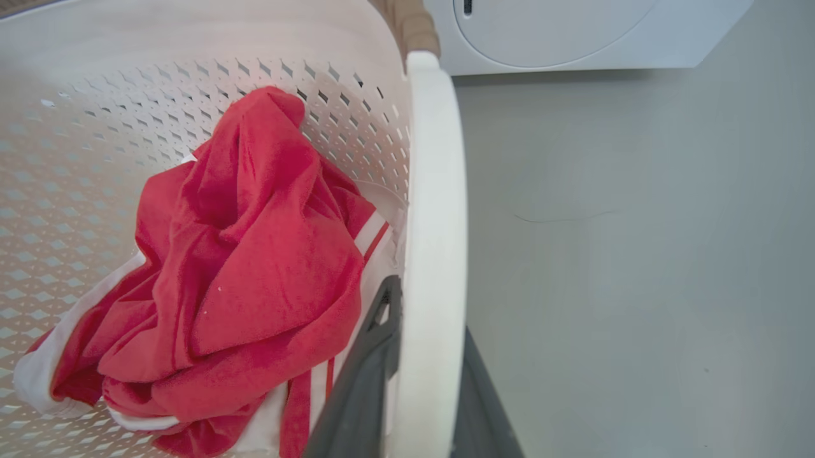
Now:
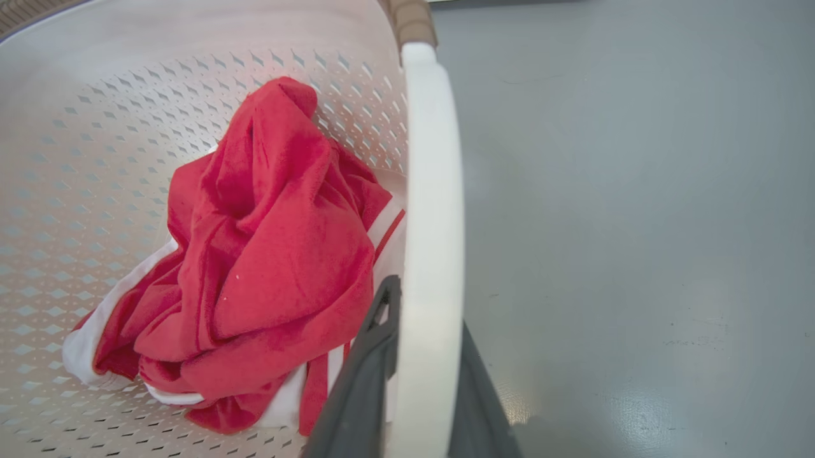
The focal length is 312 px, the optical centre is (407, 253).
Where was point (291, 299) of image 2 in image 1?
moved
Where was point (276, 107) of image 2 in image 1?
moved
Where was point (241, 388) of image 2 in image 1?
moved
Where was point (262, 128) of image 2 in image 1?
moved
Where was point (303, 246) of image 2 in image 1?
moved
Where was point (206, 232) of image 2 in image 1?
moved
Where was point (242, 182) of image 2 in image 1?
moved
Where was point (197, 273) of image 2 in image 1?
moved
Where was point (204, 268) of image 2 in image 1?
moved
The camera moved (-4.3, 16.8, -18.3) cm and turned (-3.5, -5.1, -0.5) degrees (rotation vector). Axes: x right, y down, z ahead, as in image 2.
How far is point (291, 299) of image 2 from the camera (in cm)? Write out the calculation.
In image 1: it moved, so can't triangulate
Depth by eye ≈ 15.1 cm
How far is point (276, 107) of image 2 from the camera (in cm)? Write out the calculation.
In image 1: it moved, so can't triangulate
Depth by eye ≈ 16.3 cm
